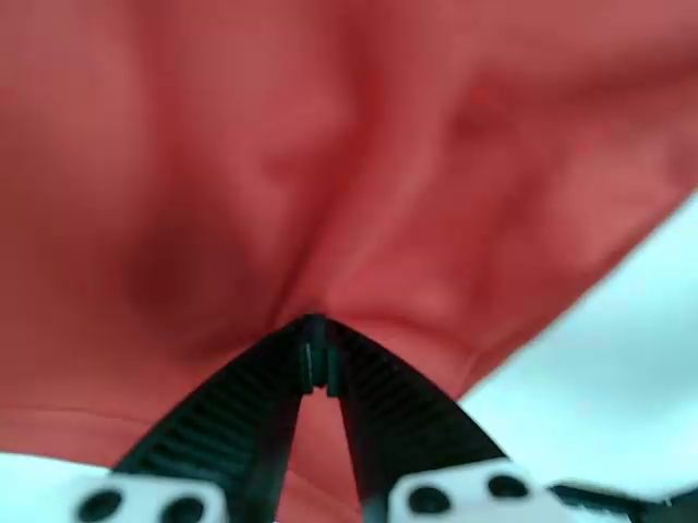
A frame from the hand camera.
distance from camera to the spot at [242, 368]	109 mm
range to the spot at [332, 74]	103 mm
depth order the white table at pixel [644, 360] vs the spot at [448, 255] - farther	the white table at pixel [644, 360]
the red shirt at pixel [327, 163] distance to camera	114 mm
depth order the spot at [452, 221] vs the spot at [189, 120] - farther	the spot at [452, 221]
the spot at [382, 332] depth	141 mm
